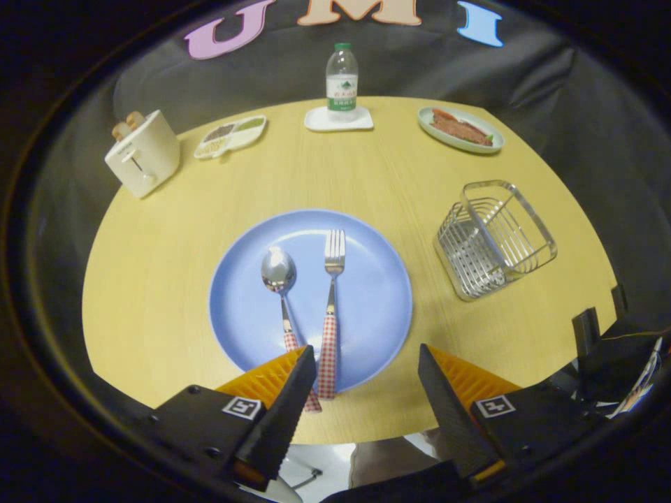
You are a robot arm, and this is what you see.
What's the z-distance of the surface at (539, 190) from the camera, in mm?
312 millimetres

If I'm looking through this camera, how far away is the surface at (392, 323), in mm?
188 millimetres

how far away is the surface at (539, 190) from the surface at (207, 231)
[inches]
23.3 inches

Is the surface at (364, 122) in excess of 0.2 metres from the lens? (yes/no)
Yes

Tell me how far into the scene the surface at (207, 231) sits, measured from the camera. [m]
0.268 metres

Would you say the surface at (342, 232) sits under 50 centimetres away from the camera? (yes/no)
Yes

